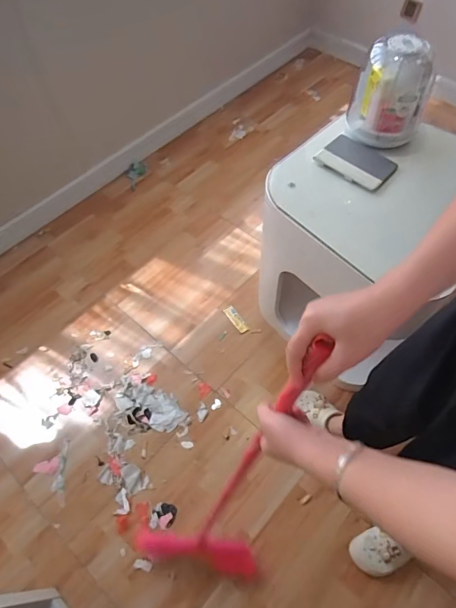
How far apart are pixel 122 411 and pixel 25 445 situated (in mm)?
316

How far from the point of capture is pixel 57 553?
106.4 centimetres

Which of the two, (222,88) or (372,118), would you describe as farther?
(222,88)

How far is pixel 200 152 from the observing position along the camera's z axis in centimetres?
192.8

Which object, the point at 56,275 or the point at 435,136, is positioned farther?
the point at 56,275

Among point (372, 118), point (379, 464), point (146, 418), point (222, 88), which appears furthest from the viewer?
point (222, 88)

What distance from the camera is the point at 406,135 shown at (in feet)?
3.471

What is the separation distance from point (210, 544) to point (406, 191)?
106.3 cm

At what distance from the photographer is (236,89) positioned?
2.289 metres

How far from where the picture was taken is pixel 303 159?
3.487 feet

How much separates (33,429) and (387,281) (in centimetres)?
124.9

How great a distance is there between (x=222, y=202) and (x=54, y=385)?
1052 mm

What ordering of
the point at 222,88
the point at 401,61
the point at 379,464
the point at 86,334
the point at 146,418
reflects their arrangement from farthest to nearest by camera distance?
the point at 222,88, the point at 86,334, the point at 146,418, the point at 401,61, the point at 379,464

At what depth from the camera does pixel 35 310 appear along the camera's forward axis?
1.506 meters

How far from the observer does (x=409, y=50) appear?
95.3 cm

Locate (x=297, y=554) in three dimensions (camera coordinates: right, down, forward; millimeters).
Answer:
(188, 677, 1049)

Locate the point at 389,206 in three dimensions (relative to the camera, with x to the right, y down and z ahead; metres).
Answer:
(0.404, -0.241, 1.003)

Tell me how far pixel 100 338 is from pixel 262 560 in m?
0.885

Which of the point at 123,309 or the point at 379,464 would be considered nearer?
the point at 379,464

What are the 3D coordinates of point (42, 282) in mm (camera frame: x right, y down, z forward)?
(-714, -77, 1574)

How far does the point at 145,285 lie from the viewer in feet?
5.155

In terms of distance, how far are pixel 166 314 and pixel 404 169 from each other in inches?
35.41

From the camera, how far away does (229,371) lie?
1358 mm
